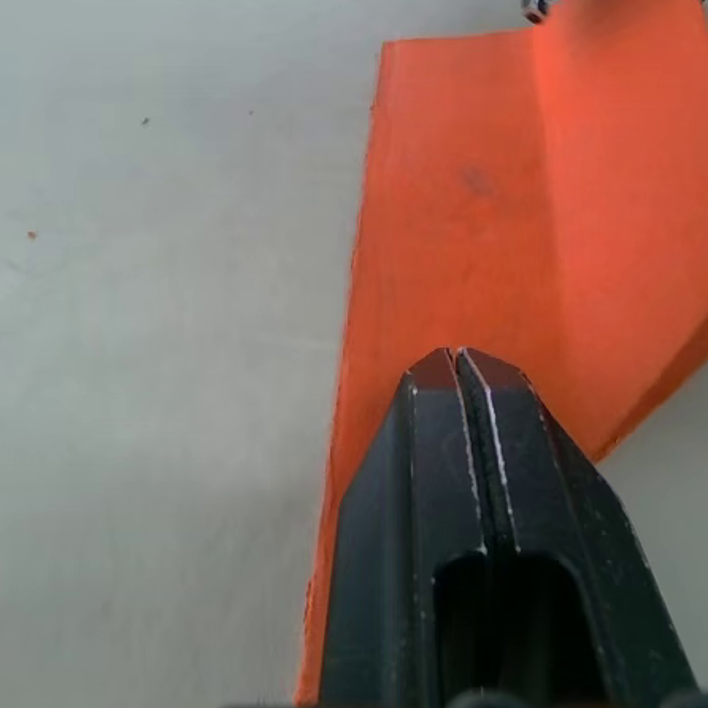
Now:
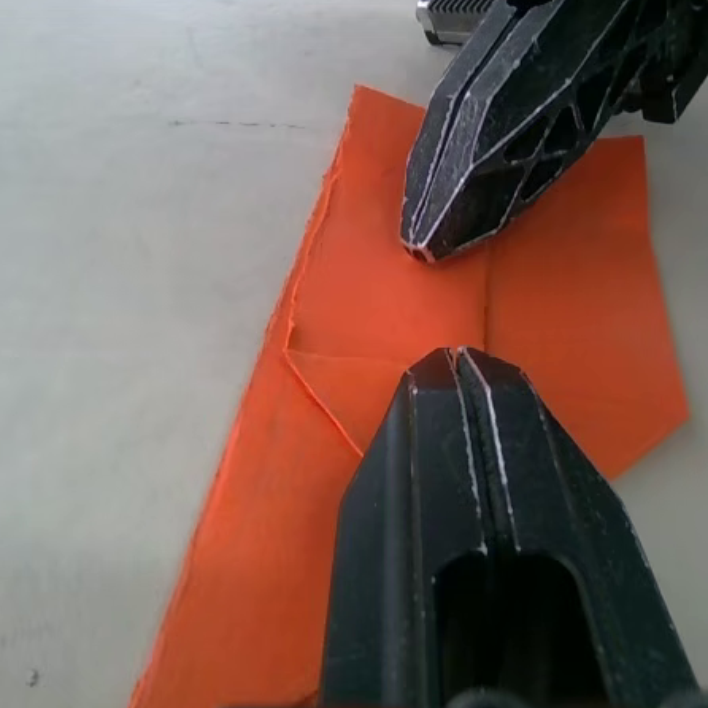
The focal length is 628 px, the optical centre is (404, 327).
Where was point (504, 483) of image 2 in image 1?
on the gripper
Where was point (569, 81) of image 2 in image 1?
moved
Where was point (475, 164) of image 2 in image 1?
moved
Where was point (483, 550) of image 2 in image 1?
on the gripper
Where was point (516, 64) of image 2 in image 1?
moved
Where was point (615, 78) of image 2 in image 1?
moved
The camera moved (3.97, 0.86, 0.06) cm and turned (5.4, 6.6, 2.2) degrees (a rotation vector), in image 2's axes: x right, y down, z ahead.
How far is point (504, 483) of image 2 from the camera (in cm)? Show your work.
Match in image 1: it moves with the camera, so can't triangulate
Depth ~ 6.2 cm
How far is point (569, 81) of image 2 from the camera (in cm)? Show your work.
Match in image 1: it moved, so can't triangulate
Depth ~ 10.7 cm
